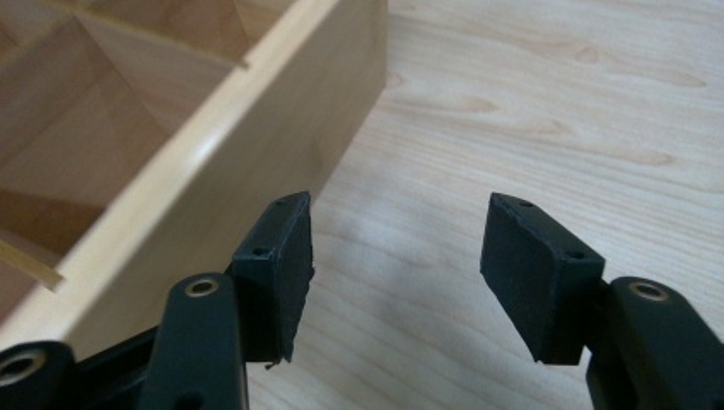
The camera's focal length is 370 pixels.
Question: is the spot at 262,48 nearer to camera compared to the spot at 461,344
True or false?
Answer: true

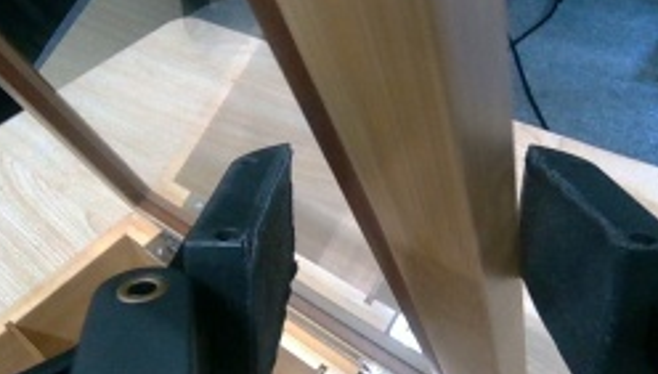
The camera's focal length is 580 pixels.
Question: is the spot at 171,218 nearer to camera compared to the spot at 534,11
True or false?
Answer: true

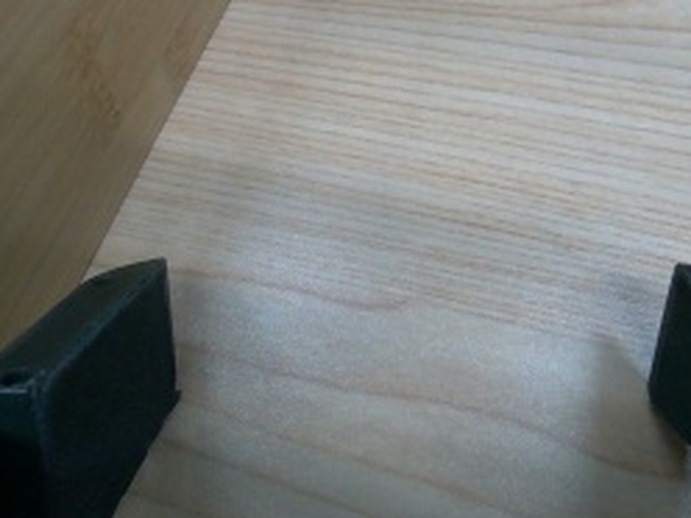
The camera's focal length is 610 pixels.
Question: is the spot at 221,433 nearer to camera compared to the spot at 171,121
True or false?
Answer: true

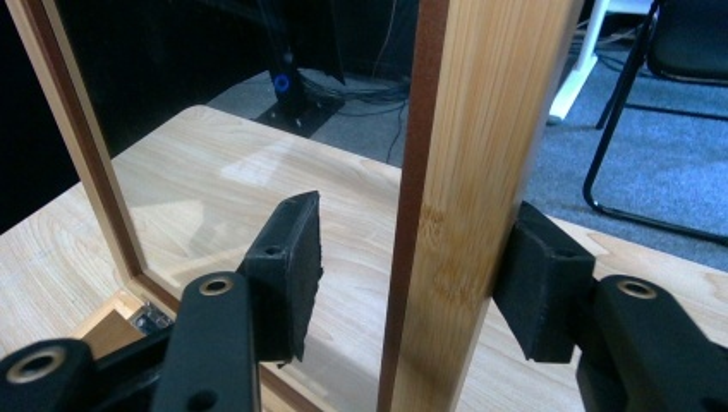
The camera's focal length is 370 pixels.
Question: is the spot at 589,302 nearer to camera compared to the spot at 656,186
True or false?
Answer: true

